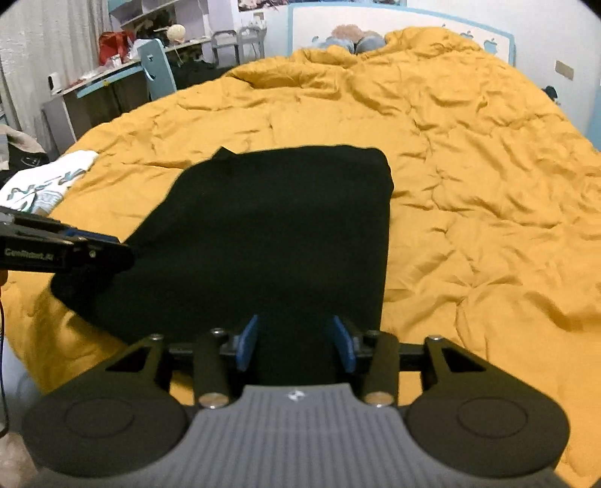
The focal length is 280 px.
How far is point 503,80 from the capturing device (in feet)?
1.714

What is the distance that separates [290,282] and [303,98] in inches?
26.79

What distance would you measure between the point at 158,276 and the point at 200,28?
2310mm

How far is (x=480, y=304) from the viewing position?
0.204 meters

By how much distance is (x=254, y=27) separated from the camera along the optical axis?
145.4 cm

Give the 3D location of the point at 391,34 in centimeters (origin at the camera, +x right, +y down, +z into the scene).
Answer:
(45.5, -105.8, 100.0)

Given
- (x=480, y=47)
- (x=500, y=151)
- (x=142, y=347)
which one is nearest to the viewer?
(x=142, y=347)

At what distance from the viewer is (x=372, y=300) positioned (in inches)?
7.68

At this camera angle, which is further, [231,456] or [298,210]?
[298,210]

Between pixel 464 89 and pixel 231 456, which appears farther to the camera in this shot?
pixel 464 89

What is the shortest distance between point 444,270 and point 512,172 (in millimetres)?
308

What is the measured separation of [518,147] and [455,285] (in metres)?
0.424

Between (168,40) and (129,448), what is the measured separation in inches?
99.12

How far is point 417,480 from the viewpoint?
3.2 cm

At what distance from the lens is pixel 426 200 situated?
0.352 metres

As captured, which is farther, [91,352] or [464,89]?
[464,89]

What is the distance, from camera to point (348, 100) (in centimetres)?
69.5

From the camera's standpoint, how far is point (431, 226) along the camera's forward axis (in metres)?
0.295

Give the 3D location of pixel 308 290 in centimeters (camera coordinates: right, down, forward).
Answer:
(0.8, 2.7, 20.0)

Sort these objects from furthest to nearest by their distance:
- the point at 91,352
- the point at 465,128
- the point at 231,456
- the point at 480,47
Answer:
1. the point at 480,47
2. the point at 465,128
3. the point at 91,352
4. the point at 231,456

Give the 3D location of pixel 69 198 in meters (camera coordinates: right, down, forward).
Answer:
(-0.440, -0.107, 0.405)

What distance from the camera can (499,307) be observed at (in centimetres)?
19.7

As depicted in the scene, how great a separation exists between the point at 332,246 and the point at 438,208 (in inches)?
8.04
